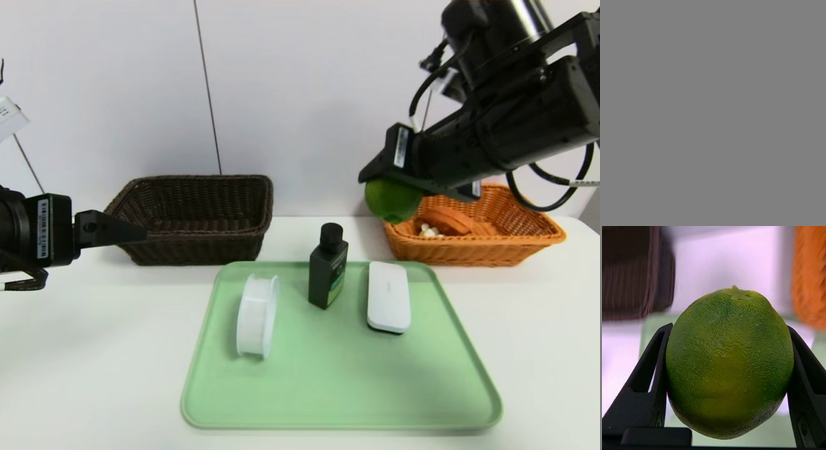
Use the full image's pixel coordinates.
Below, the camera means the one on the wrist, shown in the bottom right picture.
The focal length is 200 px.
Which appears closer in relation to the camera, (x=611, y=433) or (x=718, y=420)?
(x=611, y=433)

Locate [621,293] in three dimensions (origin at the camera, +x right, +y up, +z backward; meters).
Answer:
(-0.219, 0.106, -0.468)

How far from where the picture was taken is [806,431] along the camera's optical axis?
0.08 m

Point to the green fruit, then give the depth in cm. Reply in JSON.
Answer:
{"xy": [729, 362], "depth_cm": 8.1}

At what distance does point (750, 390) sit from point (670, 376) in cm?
3.7

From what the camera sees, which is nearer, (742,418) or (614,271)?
(742,418)

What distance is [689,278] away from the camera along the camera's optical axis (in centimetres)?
40.9

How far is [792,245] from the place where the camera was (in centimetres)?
34.0

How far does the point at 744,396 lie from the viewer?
0.273 feet

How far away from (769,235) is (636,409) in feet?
1.22

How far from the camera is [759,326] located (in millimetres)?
85

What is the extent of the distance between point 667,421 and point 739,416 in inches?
13.46

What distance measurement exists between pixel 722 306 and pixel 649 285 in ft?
0.86

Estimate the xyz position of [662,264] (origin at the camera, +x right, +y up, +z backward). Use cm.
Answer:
(-9.3, 13.1, -35.7)

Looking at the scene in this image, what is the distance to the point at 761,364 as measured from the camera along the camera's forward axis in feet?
0.27

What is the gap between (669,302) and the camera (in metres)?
0.41

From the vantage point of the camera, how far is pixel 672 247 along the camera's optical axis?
16.98 inches

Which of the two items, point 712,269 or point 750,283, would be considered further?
point 712,269
